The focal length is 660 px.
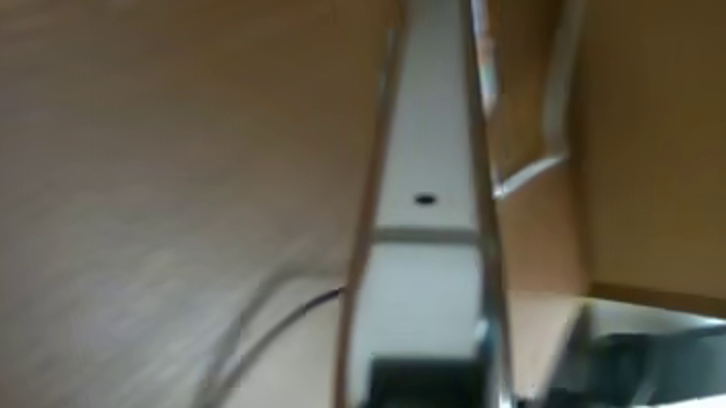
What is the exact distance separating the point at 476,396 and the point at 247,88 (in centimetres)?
29.5

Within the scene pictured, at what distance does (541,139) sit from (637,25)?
20.2cm

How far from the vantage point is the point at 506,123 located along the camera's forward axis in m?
0.630

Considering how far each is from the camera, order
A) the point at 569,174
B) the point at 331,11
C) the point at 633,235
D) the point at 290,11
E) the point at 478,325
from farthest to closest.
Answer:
the point at 633,235, the point at 569,174, the point at 331,11, the point at 290,11, the point at 478,325

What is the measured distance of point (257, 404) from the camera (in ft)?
1.124

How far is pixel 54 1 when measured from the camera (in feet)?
0.831

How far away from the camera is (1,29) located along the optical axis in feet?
0.780

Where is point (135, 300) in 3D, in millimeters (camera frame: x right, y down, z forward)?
(-92, 40, 281)

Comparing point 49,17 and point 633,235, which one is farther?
point 633,235

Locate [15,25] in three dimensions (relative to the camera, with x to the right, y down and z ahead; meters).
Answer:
(-0.115, -0.059, 0.242)

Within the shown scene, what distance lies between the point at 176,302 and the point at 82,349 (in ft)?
0.156

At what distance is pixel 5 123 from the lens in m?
0.238

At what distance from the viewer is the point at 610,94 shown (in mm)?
828

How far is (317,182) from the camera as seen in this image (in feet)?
1.250

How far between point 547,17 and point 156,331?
0.577 metres

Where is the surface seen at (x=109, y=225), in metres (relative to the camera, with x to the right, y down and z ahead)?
(-0.098, 0.009, 0.271)

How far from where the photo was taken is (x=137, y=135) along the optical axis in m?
0.282

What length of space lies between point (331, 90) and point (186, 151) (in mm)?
114

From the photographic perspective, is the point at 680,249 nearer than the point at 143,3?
No

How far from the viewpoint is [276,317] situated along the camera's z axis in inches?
13.94

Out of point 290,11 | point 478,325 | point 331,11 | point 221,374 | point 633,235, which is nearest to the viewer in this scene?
point 478,325

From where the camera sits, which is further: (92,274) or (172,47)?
(172,47)

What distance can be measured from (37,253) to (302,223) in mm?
149
